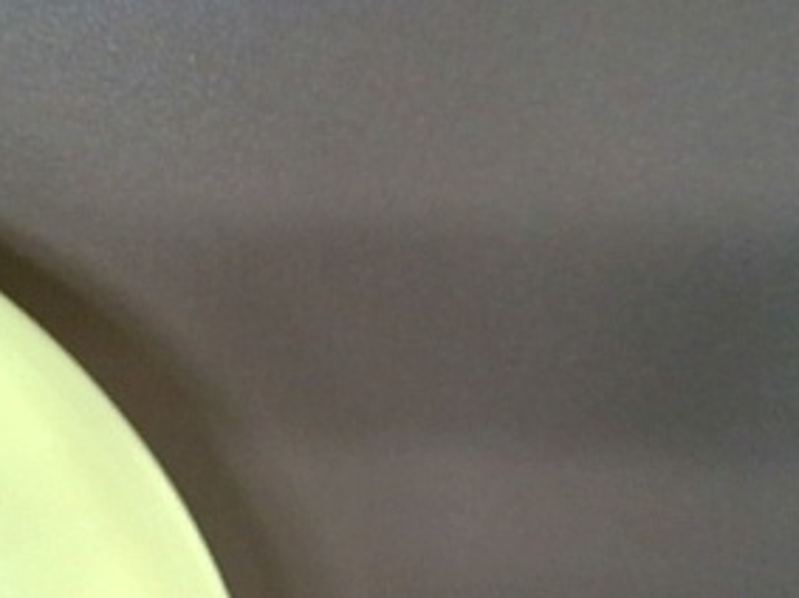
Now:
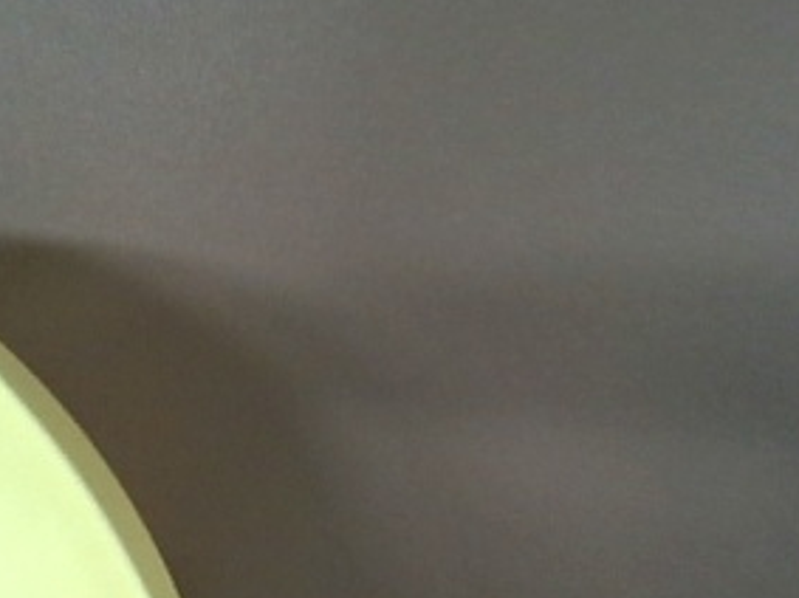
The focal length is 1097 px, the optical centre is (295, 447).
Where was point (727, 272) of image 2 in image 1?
out of view
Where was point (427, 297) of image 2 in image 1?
[551, 320]
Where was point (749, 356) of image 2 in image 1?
out of view
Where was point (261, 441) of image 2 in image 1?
[317, 529]
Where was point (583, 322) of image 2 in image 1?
[772, 348]
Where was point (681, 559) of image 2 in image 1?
out of view
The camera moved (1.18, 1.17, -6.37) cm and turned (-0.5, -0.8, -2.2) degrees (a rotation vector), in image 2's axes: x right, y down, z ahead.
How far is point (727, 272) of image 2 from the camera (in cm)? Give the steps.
Match in image 1: out of view, so can't triangulate
Depth by eye ≈ 20.6 cm
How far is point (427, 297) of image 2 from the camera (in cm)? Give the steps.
Match in image 1: (551, 320)
Lens distortion: small
With the camera's turn undone = (551, 320) rotated by (0.5, 0.8, 2.2) degrees = (572, 320)
Disparity in x = 572 − 427 = 145 px
Pixels from centre = 572 − 295 = 277 px
Depth = (focal length × move right − pixels from centre × move ahead) ÷ disparity = (1097 × 1.18 − 277 × (-6.37)) ÷ 145 = (1294.46 − (-1764.49)) ÷ 145 = 3058.95 ÷ 145 = 21.1 cm
